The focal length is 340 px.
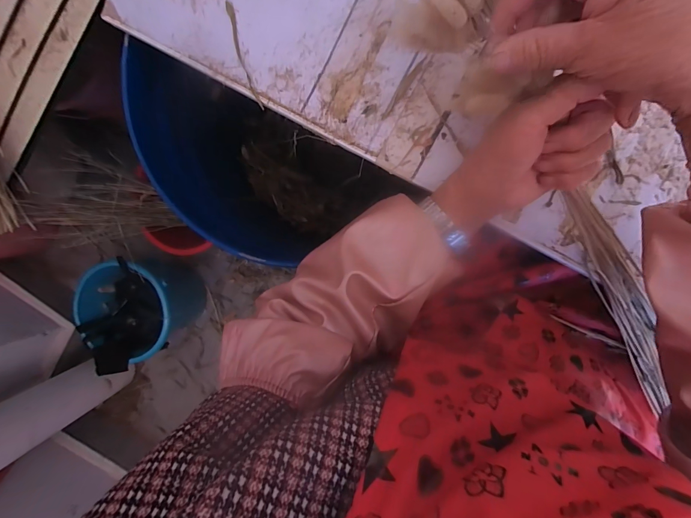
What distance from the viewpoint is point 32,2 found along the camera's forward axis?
0.41 meters

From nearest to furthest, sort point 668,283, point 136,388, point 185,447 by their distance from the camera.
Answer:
point 185,447, point 668,283, point 136,388

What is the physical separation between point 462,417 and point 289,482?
3.70 inches

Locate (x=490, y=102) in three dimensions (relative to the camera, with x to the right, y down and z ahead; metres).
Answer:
(0.103, -0.111, 0.241)

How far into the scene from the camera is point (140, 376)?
3.097 ft

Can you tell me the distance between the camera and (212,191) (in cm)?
54.8

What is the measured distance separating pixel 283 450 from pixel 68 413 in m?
0.85

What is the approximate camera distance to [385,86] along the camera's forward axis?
0.32 m

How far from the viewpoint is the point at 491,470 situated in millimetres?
149

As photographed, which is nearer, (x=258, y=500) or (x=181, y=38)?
(x=258, y=500)

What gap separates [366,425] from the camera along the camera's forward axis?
6.89 inches

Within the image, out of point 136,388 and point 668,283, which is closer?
point 668,283

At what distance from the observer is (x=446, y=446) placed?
0.17m

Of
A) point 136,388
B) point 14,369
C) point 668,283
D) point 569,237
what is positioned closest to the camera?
point 668,283

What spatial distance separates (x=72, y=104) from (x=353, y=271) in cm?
75.4

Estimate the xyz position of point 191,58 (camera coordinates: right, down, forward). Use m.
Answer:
(-0.153, -0.200, 0.339)

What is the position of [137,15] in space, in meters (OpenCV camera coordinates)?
(-0.210, -0.246, 0.343)

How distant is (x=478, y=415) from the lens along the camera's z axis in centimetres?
18.6

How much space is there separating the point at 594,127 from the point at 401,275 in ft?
0.55

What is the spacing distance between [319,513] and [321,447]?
0.03m

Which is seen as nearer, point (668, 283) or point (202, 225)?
point (668, 283)

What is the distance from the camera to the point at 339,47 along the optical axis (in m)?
0.32

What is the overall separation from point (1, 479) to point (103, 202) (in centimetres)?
56.7
